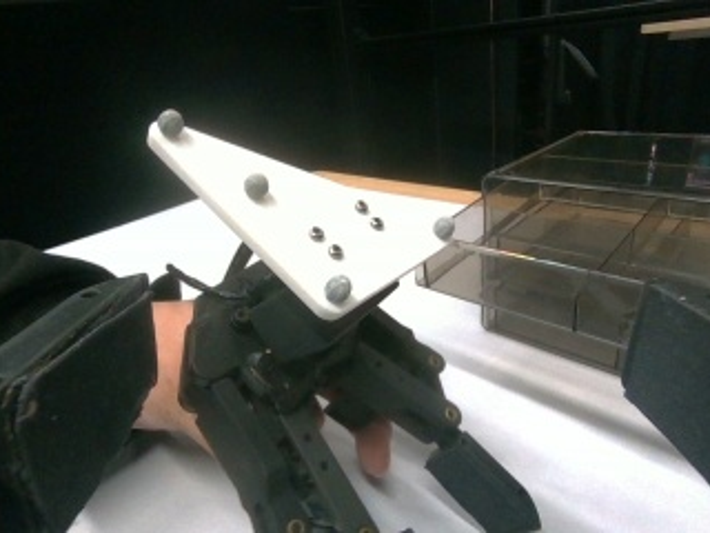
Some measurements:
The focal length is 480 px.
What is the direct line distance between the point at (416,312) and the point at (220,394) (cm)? 21.6 cm
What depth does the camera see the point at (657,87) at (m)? 1.666 m
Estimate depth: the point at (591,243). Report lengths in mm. 273 mm
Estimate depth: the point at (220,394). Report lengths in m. 0.150 m
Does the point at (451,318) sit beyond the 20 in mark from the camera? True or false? false
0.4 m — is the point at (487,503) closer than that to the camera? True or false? true
